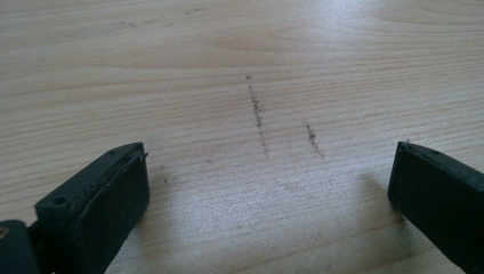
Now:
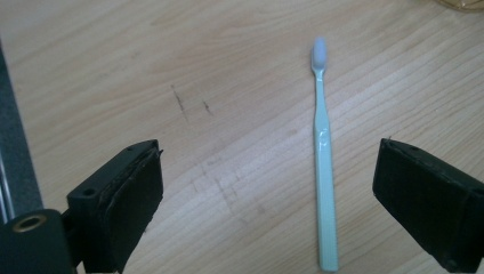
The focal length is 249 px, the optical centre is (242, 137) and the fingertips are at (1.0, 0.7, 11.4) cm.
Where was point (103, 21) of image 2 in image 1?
out of view
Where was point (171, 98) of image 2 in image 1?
[241, 98]
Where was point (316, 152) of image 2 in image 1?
out of view
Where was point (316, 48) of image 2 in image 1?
out of view
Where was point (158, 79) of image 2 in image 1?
[224, 58]
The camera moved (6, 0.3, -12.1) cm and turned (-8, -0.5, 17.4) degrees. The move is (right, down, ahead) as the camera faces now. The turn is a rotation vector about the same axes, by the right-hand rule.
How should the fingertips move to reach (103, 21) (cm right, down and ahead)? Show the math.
Same point in image 1: out of view, so can't triangulate
Estimated depth ≈ 27.4 cm
Right of the camera ≈ -15.5 cm
Down from the camera ≈ -12.9 cm
From the fingertips = (right, down, depth) - fingertips = (-15.5, -12.9, 27.4) - (1.0, 0.7, 11.4) = (-16.5, -13.6, 16.0) cm
Between the fingers? no
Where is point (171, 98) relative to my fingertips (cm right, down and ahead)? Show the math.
Same point in image 1: (241, 98)
Lens distortion: small
Corrected for the turn = (241, 98) rotated by (8, 0.5, -17.4) degrees = (226, 64)
Parallax in x = 226 - 171 = 55 px
Pixels from centre = 226 - 242 = -16 px
Depth = (focal length × move right - pixels from centre × move ahead) / parallax = (249 × 6 - (-16) × (-12.1)) / 55 = (1494 - 193.6) / 55 = 1300.4 / 55 = 23.6 cm
Right of the camera = (x - centre x) × depth / focal length = (171 - 242) × 23.6 / 249 = -6.7 cm
Down from the camera = (y - centre y) × depth / focal length = (98 - 137) × 23.6 / 249 = -3.7 cm
From the fingertips = (right, down, depth) - fingertips = (-6.7, -3.7, 23.6) - (1.0, 0.7, 11.4) = (-7.7, -4.4, 12.2) cm
Between the fingers? no
